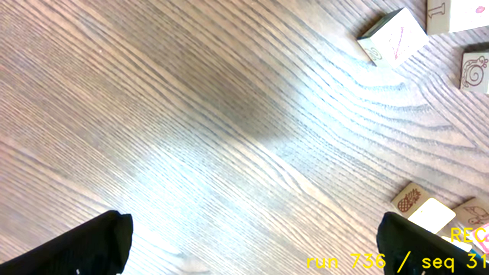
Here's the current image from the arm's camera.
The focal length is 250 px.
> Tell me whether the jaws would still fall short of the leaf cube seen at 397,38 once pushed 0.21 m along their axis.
No.
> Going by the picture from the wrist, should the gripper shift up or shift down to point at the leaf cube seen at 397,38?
up
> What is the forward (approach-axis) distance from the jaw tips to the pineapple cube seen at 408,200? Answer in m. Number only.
0.111
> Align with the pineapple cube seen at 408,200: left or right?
right
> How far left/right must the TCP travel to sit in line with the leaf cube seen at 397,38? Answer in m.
right 0.110
